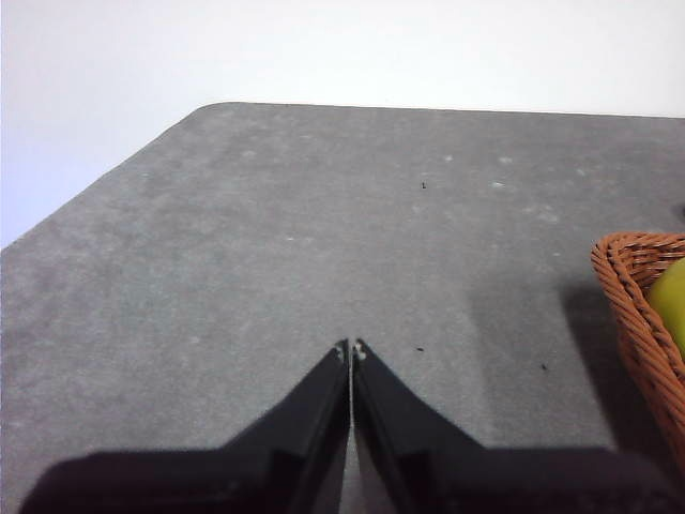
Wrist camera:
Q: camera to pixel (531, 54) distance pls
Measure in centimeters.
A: 70.1 centimetres
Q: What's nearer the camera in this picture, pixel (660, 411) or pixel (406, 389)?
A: pixel (406, 389)
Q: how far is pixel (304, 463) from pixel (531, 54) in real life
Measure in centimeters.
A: 75.4 centimetres
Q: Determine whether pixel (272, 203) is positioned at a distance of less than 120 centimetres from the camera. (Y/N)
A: Y
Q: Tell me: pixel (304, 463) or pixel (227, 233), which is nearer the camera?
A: pixel (304, 463)
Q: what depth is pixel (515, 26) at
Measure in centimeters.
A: 68.3 centimetres
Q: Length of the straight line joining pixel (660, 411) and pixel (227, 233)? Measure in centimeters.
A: 33.8 centimetres
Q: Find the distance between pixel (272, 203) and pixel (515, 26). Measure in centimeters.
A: 45.8 centimetres
